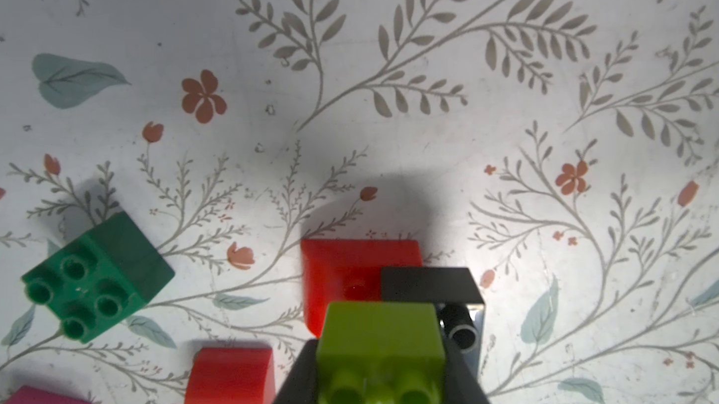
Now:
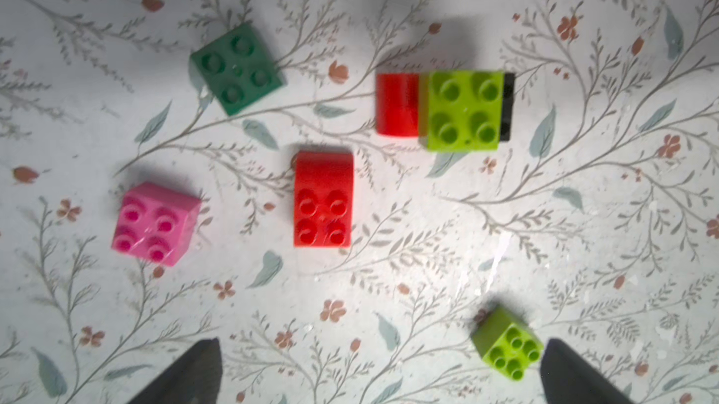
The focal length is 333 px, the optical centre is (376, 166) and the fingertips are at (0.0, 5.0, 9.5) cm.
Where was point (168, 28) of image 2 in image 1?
[16, 219]
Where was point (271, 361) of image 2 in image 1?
out of view
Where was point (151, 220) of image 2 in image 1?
out of view
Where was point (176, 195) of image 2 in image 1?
[59, 402]
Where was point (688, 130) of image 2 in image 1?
out of view
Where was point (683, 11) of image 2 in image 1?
out of view
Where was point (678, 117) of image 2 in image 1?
out of view
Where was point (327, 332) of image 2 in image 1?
out of view
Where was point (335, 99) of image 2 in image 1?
[240, 287]
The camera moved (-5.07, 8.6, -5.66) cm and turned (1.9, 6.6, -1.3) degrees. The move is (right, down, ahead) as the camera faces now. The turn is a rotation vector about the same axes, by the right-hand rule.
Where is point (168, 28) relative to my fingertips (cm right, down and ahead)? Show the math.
Match in image 1: (16, 219)
Lens distortion: small
Without the rotation = (16, 219) rotated by (-1.9, -6.6, 1.3) degrees = (-84, 229)
Parallax in x = -84 - 168 = -252 px
Pixels from centre = -84 - 376 = -460 px
Depth = (focal length * move right - pixels from centre * move ahead) / parallax = (333 * (-5.07) - (-460) * (-5.66)) / (-252) = (-1688.31 - 2603.6) / (-252) = -4291.91 / (-252) = 17.0 cm
Right of the camera: about -10.7 cm
Down from the camera: about -6.6 cm
From the fingertips = (right, down, depth) - fingertips = (-10.7, -6.6, 17.0) - (0.0, 5.0, 9.5) = (-10.7, -11.6, 7.5) cm
Would the fingertips close on that exact spot? no
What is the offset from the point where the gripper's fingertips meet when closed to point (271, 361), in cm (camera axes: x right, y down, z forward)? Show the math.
Match in image 1: out of view, so can't triangulate
Estimated depth: about 21.7 cm
Right of the camera: about -6.9 cm
Down from the camera: about 11.9 cm
From the fingertips = (right, down, depth) - fingertips = (-6.9, 11.9, 21.7) - (0.0, 5.0, 9.5) = (-6.9, 6.9, 12.2) cm
Would the fingertips close on that exact spot? no
